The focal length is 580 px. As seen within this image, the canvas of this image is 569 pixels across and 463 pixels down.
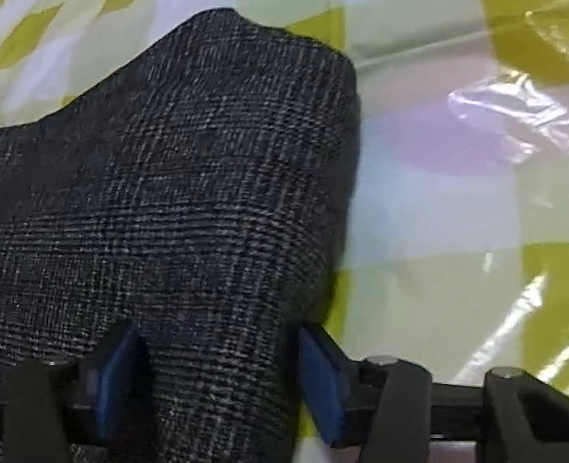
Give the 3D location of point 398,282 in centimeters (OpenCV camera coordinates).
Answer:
(3.4, 1.5, 16.9)

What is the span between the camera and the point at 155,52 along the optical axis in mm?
223

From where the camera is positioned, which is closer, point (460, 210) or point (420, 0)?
point (460, 210)

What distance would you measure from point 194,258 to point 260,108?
5.5cm

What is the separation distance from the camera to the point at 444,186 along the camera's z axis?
17.5 centimetres

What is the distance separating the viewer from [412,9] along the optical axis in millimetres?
208

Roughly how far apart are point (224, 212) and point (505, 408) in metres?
0.105

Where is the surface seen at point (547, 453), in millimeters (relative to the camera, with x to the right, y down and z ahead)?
(35, 29, 66)

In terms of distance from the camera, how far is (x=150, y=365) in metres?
0.154

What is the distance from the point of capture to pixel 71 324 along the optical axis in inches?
6.89

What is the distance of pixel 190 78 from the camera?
0.202 meters

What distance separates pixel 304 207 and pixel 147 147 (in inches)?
2.43

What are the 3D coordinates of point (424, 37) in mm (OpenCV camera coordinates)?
(53, -70, 200)

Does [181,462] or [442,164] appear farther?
[442,164]

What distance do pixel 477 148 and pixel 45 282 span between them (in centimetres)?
15.0

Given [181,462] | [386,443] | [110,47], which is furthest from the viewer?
[110,47]

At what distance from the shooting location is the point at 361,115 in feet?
0.653

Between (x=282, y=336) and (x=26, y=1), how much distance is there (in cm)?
39.7

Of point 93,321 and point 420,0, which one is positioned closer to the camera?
point 93,321

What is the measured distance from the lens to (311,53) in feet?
0.638

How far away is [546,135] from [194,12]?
0.611 feet

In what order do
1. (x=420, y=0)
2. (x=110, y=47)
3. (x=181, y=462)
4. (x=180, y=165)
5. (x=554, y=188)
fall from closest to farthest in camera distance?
(x=181, y=462), (x=554, y=188), (x=180, y=165), (x=420, y=0), (x=110, y=47)

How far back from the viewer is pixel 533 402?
0.086 metres
